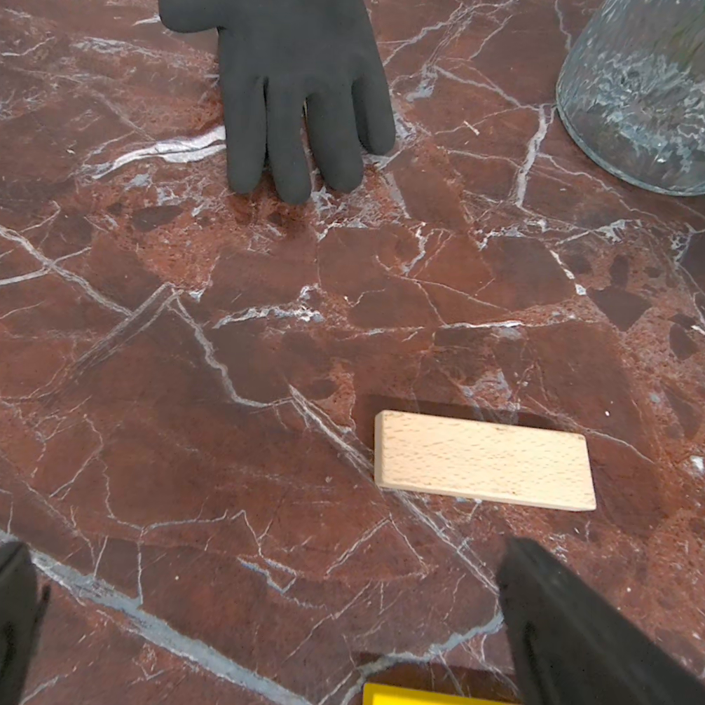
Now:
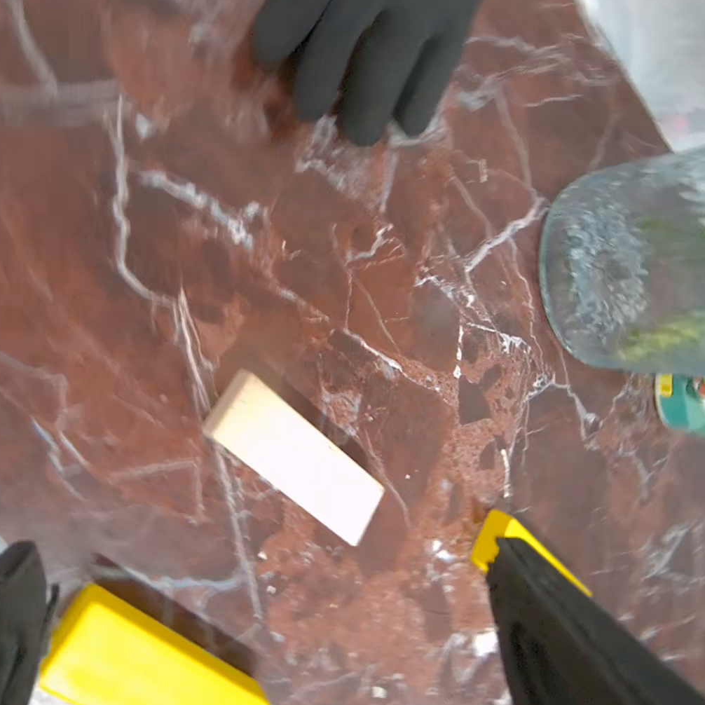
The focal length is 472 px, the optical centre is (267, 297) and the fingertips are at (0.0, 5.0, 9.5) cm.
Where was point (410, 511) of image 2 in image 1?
[637, 445]
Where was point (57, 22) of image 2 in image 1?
[111, 274]
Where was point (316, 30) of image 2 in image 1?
[268, 146]
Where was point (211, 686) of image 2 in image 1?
out of view
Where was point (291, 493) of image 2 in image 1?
[499, 497]
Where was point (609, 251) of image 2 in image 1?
[633, 91]
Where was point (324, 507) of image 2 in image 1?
[540, 491]
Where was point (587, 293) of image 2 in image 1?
[654, 139]
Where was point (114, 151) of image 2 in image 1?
[186, 323]
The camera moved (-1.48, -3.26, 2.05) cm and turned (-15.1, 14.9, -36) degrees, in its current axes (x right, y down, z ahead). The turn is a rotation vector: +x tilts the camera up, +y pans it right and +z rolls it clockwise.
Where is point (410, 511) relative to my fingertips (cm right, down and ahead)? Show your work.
Same point in image 1: (637, 445)
Lens distortion: small, but non-square pixels can throw off triangulation
Depth ≈ 25.1 cm
Right of the camera ≈ 7.6 cm
Down from the camera ≈ 10.6 cm
Offset = (right, down, depth) - fingertips = (7.6, 10.6, 25.1) - (0.0, 5.0, 9.5) = (7.6, 5.6, 15.6) cm
If I closed now, would that point be between the fingertips? no
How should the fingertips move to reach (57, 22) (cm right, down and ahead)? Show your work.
Same point in image 1: (111, 274)
Lens distortion: small, but non-square pixels can throw off triangulation
Depth ≈ 18.2 cm
Right of the camera ≈ -8.1 cm
Down from the camera ≈ -10.0 cm
Offset = (right, down, depth) - fingertips = (-8.1, -10.0, 18.2) - (0.0, 5.0, 9.5) = (-8.1, -15.0, 8.7) cm
If I closed now, would that point be between the fingertips? no
